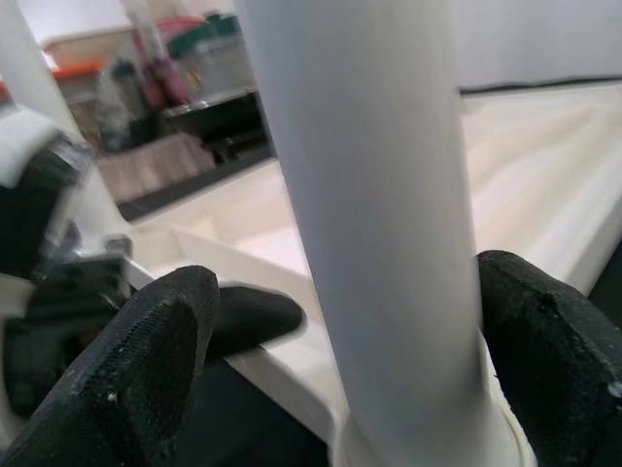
I want to know how far the spot at pixel column 291, row 321 is from the camera. Measure in mm. Answer in JSON.
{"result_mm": 171}
I want to know how far the spot at pixel column 148, row 379 is from the camera. Measure in mm. Answer in JSON.
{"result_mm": 64}
I want to know how far the spot at pixel column 560, row 431 is from the camera. Measure in mm. Answer in JSON.
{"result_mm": 65}
I want to know how far the spot at pixel column 504, row 360 is from the camera. Measure in mm. Answer in JSON.
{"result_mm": 77}
I want to know how far the spot at pixel column 92, row 362 is from the camera. Measure in mm. Answer in JSON.
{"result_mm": 61}
